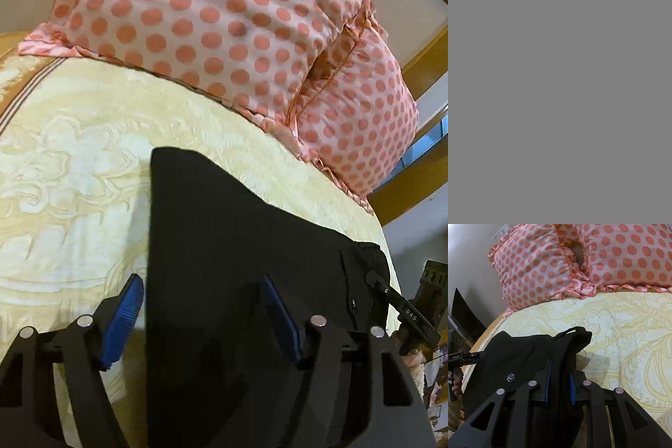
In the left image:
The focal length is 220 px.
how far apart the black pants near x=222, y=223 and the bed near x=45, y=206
roughly 12.4 cm
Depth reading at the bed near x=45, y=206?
roughly 10.3 cm
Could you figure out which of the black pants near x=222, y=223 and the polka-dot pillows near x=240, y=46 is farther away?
the polka-dot pillows
